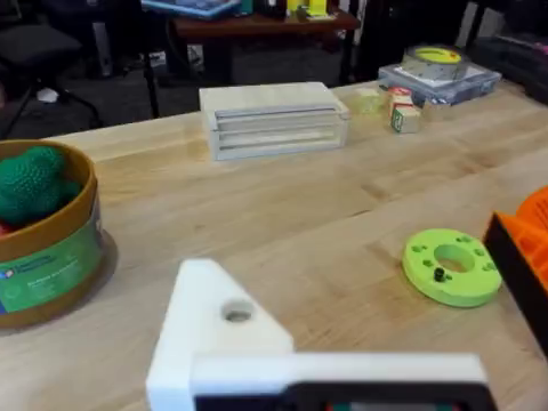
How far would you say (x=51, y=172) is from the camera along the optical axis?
0.339 meters

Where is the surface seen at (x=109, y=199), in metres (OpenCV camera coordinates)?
(-0.182, -0.007, 0.470)

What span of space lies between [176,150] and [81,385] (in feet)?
1.077

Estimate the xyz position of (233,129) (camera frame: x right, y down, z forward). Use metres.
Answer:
(-0.052, -0.098, 0.540)

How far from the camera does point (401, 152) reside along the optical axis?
0.571 meters

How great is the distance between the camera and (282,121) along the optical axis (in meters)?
0.556

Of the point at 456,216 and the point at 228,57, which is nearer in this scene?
the point at 456,216

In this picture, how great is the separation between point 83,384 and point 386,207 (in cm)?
33.7

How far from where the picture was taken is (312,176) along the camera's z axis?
517mm

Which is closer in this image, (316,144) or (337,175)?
(337,175)

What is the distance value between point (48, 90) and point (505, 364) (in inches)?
119.99

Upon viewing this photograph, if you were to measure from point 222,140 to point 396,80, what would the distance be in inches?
14.10

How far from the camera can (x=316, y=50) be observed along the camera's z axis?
12.171 ft

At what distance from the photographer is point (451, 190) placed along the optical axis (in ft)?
1.645

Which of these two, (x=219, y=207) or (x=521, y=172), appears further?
(x=521, y=172)

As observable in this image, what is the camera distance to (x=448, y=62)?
2.420ft

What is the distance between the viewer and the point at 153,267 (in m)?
0.387

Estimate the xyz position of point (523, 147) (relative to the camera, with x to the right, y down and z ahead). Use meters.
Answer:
(0.367, -0.085, 0.595)

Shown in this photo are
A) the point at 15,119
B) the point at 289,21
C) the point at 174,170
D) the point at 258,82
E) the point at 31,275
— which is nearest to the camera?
the point at 31,275

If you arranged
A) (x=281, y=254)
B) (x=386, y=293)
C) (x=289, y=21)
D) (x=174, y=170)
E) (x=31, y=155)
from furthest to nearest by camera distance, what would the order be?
(x=289, y=21) → (x=174, y=170) → (x=281, y=254) → (x=386, y=293) → (x=31, y=155)

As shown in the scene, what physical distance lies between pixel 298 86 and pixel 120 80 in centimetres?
272.7

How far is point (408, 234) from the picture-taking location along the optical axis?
0.435 m

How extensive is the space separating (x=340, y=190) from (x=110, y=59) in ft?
9.716
